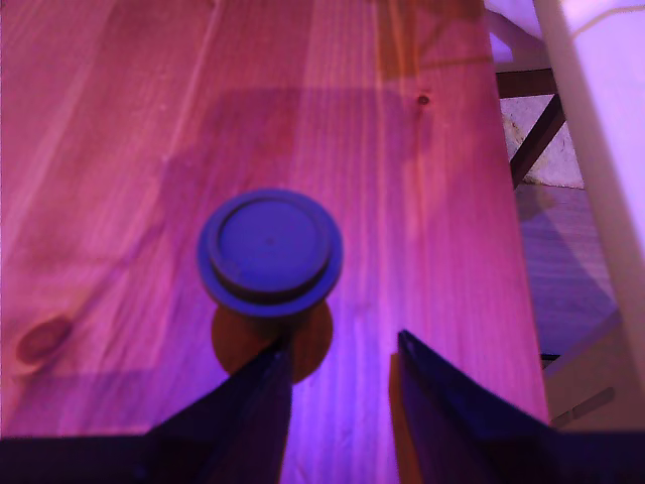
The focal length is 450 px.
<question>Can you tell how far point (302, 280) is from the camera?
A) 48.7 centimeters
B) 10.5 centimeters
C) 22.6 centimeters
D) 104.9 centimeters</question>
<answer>B</answer>
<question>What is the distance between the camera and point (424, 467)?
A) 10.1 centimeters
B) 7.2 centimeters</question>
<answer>A</answer>
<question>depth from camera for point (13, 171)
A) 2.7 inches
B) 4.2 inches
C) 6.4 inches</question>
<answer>C</answer>
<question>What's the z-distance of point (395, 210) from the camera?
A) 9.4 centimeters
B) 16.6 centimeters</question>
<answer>B</answer>
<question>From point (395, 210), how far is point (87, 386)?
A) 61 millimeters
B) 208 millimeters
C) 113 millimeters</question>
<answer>C</answer>
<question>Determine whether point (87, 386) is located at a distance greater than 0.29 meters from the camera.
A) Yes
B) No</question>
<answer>B</answer>
